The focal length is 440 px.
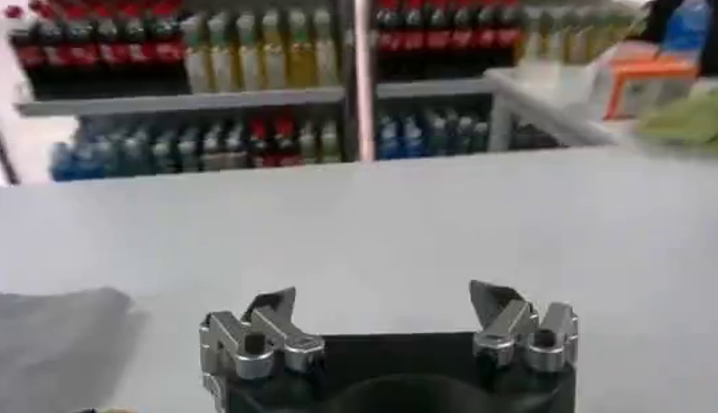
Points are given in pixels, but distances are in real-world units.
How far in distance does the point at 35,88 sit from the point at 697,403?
1.53 meters

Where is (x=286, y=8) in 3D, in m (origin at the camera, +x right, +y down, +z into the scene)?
(-0.247, -0.673, 1.500)

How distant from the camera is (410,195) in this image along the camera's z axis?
19.97 inches

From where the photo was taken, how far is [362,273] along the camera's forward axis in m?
0.38

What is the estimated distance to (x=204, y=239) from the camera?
43.8cm

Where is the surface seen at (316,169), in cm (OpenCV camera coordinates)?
(-5.4, -4.8, 58.0)

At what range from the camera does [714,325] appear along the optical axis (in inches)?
12.21

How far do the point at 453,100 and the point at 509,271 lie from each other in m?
1.22

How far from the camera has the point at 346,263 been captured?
395 millimetres

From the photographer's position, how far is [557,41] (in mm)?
1286

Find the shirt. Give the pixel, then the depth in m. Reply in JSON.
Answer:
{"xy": [22, 355], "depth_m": 0.312}

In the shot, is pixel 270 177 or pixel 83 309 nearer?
pixel 83 309

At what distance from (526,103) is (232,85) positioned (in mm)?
798

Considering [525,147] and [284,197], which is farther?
[525,147]

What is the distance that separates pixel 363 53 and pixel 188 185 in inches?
28.13

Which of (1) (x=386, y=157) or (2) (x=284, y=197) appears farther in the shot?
(1) (x=386, y=157)

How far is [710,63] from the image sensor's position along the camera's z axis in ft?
3.38

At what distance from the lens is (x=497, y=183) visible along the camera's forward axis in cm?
53.1
